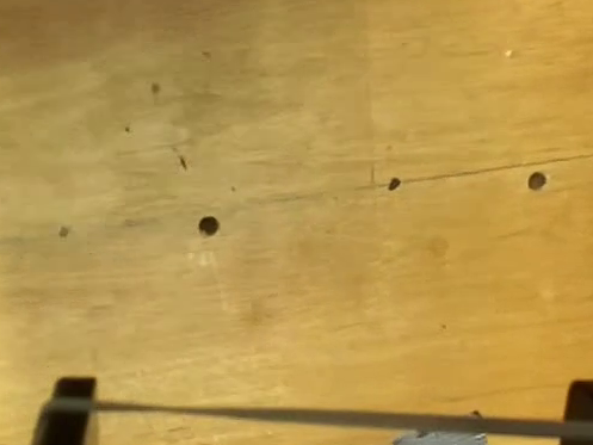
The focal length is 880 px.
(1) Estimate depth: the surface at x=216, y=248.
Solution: around 43.5 centimetres
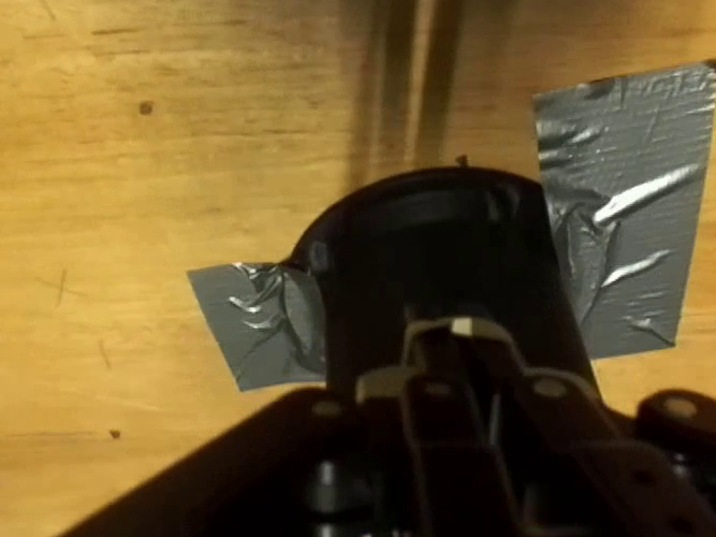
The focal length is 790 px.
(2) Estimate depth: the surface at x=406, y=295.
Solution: around 21.4 centimetres
